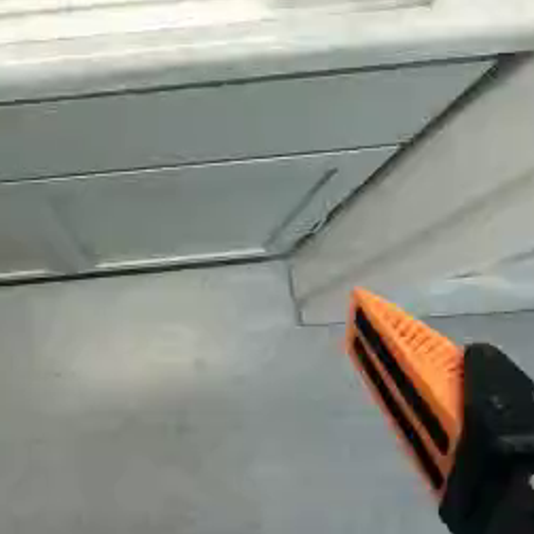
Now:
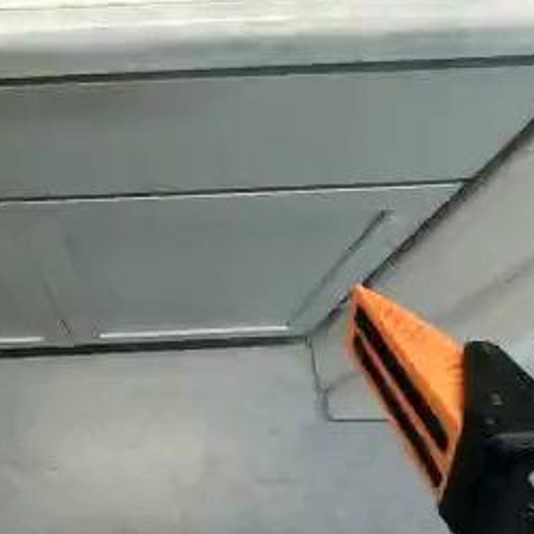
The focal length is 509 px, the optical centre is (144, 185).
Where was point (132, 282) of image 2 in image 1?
[116, 229]
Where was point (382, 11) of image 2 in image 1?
[309, 32]
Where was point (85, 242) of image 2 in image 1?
[69, 205]
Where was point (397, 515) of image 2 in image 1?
[357, 400]
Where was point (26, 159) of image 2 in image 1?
[6, 155]
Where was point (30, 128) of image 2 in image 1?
[5, 134]
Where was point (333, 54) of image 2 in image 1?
[267, 69]
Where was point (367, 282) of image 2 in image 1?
[330, 214]
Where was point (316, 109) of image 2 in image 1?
[259, 105]
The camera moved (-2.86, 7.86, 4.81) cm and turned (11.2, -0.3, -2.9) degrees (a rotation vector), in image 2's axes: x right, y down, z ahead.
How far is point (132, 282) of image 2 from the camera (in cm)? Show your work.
Match in image 1: (116, 229)
Lens distortion: small
Corrected for the turn = (116, 229) rotated by (-11.2, 0.3, 2.9) degrees = (113, 331)
Parallax in y = 331 - 282 = 49 px
Pixels from centre = 331 - 185 = 146 px
Depth = (focal length · move down - pixels from centre · move ahead) / parallax = (509 · 7.86 - 146 · 4.81) / 49 = (4000.74 - 702.26) / 49 = 3298.48 / 49 = 67.3 cm
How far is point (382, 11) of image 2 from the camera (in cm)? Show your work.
Match in image 1: (309, 32)
Lens distortion: small
Corrected for the turn = (309, 32) rotated by (-11.2, 0.3, 2.9) degrees = (311, 144)
Parallax in y = 144 - 11 = 133 px
Pixels from centre = 144 - 185 = -41 px
Depth = (focal length · move down - pixels from centre · move ahead) / parallax = (509 · 7.86 - (-41) · 4.81) / 133 = (4000.74 - (-197.21)) / 133 = 4197.95 / 133 = 31.6 cm
